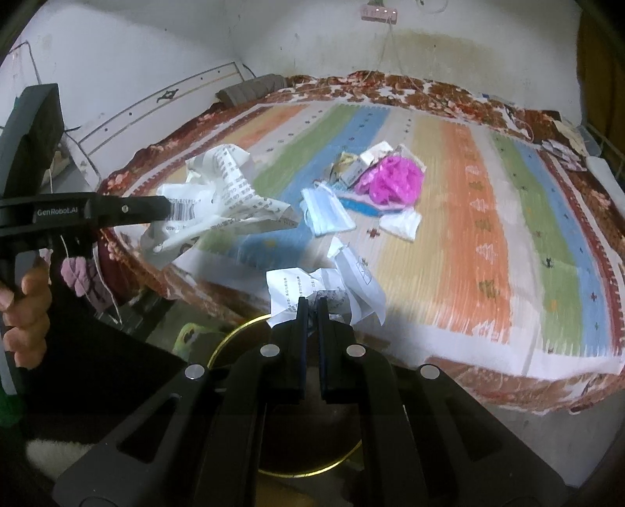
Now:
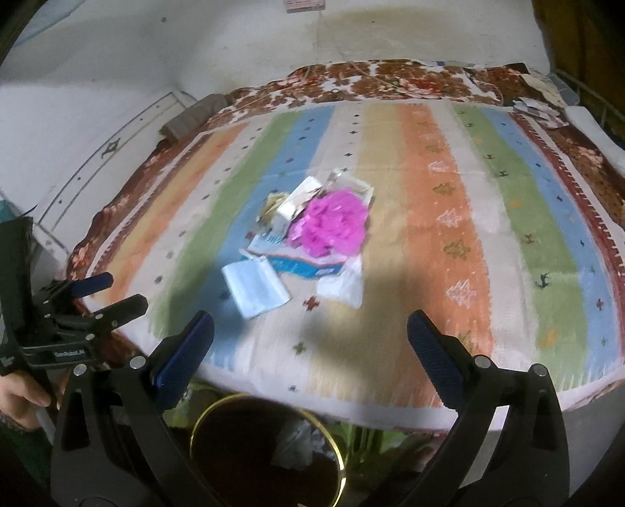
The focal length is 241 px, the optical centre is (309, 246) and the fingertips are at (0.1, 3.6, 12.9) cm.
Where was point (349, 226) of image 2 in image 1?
[409, 184]
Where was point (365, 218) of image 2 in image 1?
[422, 180]
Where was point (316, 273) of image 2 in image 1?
[378, 213]
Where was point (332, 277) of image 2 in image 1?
[393, 215]
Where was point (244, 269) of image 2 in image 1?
[319, 197]
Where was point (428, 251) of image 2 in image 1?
[463, 220]
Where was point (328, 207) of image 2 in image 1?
[399, 163]
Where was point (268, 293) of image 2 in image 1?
[337, 219]
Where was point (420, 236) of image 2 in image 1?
[457, 210]
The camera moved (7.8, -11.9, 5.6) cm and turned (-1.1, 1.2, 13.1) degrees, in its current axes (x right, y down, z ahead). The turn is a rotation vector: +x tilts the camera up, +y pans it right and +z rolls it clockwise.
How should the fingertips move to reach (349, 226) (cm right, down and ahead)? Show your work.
Same point in image 1: (409, 184)
Lens distortion: too large to triangulate
Depth ~ 30.0 cm
Right of the camera = (x - centre x) * depth / focal length = (349 - 309) * 30.0 / 241 = 5.0 cm
Down from the camera = (y - centre y) * depth / focal length = (226 - 246) * 30.0 / 241 = -2.5 cm
Offset = (right, down, depth) - fingertips = (5.0, -2.5, 30.0) - (0.1, 3.6, 12.9) = (4.9, -6.1, 17.1) cm
Is that point where the fingertips would close? no
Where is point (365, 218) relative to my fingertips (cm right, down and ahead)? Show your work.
Same point in image 1: (422, 180)
Lens distortion: too large to triangulate
Depth ~ 30.4 cm
Right of the camera ~ 7.1 cm
Down from the camera ~ -3.7 cm
Offset = (right, down, depth) - fingertips = (7.1, -3.7, 30.4) - (0.1, 3.6, 12.9) = (7.0, -7.3, 17.5) cm
Is that point where the fingertips would close? no
